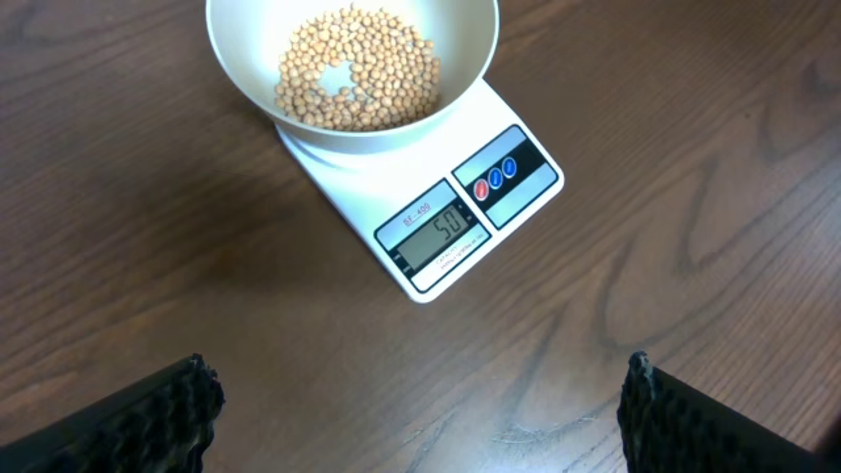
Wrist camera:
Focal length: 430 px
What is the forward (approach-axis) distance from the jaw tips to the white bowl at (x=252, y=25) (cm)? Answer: About 23.1 centimeters along the axis.
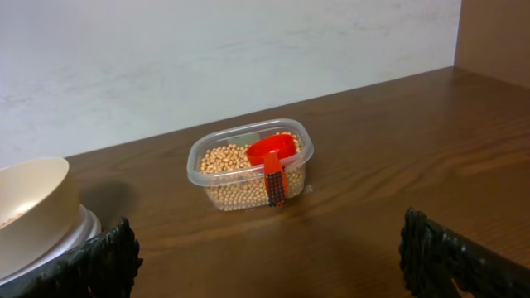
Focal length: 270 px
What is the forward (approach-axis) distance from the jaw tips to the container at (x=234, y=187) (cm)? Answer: About 20.3 centimeters along the axis.
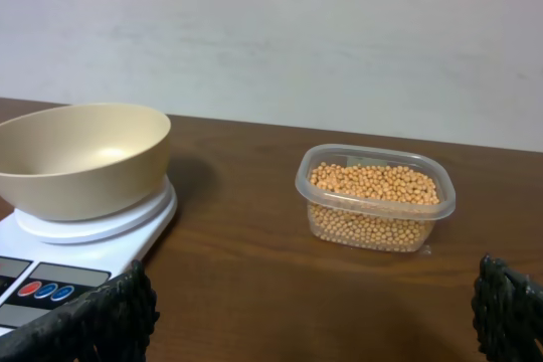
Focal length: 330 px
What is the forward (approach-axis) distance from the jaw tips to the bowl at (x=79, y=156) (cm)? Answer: About 28.5 centimeters along the axis.
